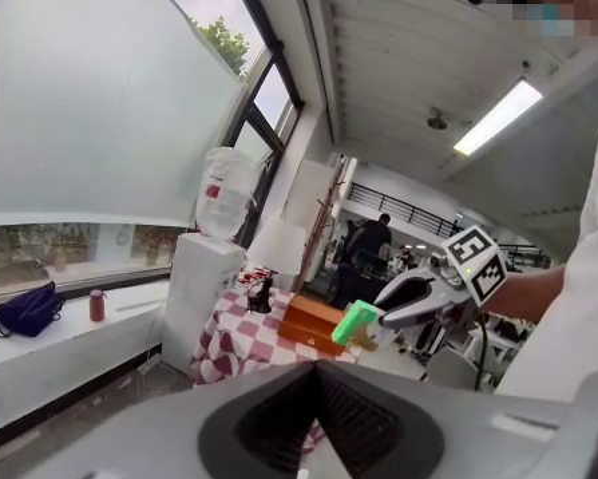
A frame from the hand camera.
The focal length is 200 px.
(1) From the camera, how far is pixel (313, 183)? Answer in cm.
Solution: The camera is 229 cm from pixel (313, 183).
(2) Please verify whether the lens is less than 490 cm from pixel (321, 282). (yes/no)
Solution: Yes
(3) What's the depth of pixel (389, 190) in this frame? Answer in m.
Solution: Approximately 4.54 m.
